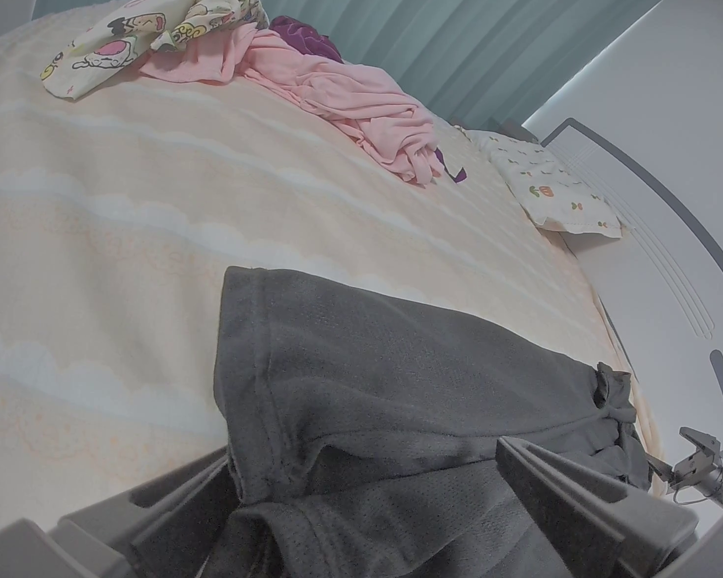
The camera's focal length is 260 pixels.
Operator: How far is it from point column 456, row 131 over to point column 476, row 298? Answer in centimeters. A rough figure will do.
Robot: 103
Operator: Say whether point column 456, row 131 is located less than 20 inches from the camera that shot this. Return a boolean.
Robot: false
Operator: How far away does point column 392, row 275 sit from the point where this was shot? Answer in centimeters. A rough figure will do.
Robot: 16
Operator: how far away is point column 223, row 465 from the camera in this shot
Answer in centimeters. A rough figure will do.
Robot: 6
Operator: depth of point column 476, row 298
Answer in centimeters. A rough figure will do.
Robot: 21
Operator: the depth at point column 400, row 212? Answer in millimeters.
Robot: 221
